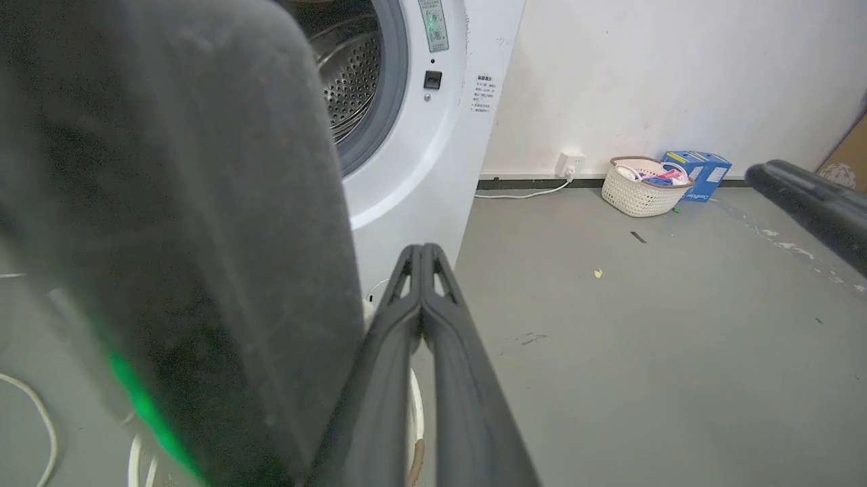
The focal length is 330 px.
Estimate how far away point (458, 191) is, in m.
0.520
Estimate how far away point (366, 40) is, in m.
0.400
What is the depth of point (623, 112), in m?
1.173
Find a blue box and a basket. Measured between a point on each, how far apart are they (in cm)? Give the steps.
Blue box: at (706, 166), depth ≈ 128.9 cm
Basket: at (642, 198), depth ≈ 118.7 cm
Offset across the image ≈ 36.4 cm
Depth offset = 128.9 − 118.7 = 10.2 cm
Total distance = √(offset across the image² + depth offset²) = √(36.4² + 10.2²) = 37.8 cm
